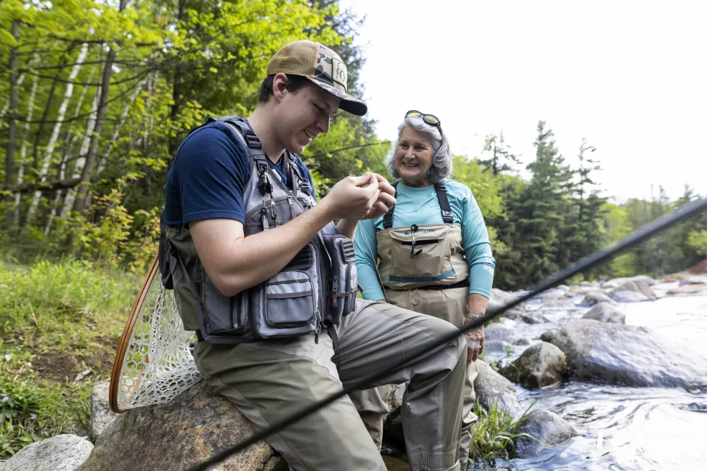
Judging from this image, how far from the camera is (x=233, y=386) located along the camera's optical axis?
1695 mm

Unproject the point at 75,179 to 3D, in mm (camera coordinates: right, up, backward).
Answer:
(-5884, 1194, -9782)

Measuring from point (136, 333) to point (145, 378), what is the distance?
188mm

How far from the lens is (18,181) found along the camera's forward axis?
10998 mm

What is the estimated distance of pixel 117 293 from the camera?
557cm

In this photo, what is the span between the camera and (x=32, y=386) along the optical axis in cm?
338

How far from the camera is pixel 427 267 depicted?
2.89 meters

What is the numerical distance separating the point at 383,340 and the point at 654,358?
18.8 ft

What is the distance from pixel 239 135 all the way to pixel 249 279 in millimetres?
584

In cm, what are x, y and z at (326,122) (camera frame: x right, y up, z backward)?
(-12, 48, -198)

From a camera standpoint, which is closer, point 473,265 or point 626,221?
point 626,221

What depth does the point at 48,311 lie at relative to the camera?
4460mm

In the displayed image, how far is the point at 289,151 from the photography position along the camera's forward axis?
2.04m

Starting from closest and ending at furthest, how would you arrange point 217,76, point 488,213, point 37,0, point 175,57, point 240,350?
1. point 240,350
2. point 37,0
3. point 175,57
4. point 217,76
5. point 488,213

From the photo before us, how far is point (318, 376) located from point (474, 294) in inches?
61.3

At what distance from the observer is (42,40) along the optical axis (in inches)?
275

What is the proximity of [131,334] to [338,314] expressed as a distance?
2.59 ft

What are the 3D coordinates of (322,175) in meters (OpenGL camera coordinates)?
(-0.89, 1.74, -13.31)

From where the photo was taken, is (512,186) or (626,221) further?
(512,186)

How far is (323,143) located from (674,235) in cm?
1351

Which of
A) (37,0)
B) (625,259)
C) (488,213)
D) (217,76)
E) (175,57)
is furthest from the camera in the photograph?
(488,213)

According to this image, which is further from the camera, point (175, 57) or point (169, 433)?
point (175, 57)

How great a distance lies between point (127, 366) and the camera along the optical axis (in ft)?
6.06
